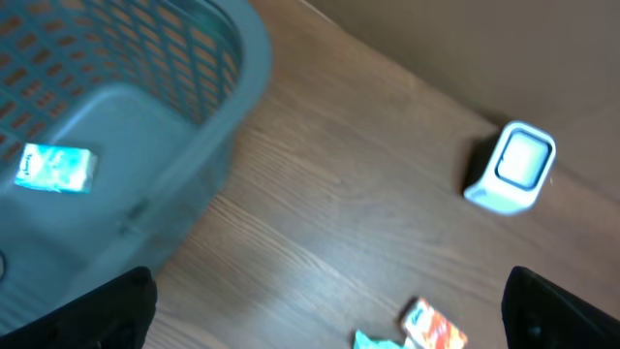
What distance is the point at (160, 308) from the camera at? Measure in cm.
Approximately 41.3 centimeters.
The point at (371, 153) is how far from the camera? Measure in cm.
It's 52.5 centimeters away.
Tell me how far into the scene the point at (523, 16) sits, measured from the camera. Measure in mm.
Roughly 421 millimeters from the viewpoint.
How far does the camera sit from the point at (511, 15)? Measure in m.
Roughly 0.429 meters.
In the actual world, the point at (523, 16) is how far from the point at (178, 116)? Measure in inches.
About 19.5 inches, straight-line.
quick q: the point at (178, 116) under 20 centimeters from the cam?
No
